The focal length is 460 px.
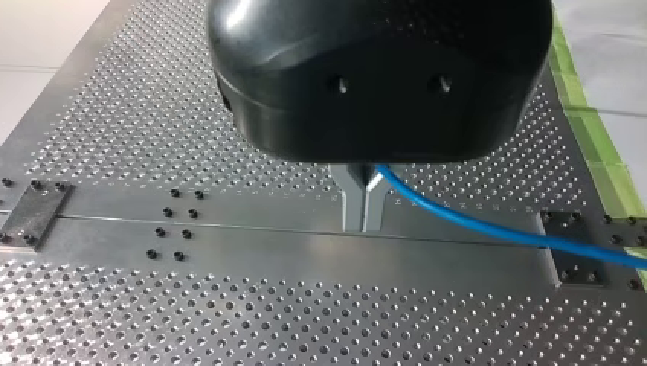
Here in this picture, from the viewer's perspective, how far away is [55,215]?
1.799 feet

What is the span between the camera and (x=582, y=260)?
0.519 m

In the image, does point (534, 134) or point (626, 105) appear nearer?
point (534, 134)

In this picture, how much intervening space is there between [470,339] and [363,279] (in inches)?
4.80

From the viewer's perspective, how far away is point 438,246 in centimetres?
53.3

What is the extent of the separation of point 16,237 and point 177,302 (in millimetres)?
211

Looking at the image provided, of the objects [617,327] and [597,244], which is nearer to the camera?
[617,327]

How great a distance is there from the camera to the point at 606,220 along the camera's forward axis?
1.842 ft

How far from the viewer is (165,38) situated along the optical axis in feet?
2.634

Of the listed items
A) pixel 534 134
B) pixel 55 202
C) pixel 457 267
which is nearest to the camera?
pixel 457 267

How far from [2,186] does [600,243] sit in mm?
725

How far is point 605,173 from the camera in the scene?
24.17 inches

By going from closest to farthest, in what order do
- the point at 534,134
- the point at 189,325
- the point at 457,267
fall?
the point at 189,325 < the point at 457,267 < the point at 534,134

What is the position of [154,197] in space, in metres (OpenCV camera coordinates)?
(-0.214, 0.000, 0.572)

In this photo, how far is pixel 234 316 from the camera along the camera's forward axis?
0.472 metres

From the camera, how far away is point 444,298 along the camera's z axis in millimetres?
490

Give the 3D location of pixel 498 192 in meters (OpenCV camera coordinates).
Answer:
(0.214, -0.006, 0.587)

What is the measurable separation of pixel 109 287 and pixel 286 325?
0.632 feet

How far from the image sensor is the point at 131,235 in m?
0.533

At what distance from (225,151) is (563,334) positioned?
454mm

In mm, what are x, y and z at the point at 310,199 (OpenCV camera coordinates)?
(-23, 2, 575)

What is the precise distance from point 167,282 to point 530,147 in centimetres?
50.0

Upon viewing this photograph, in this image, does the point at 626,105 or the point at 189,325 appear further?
the point at 626,105
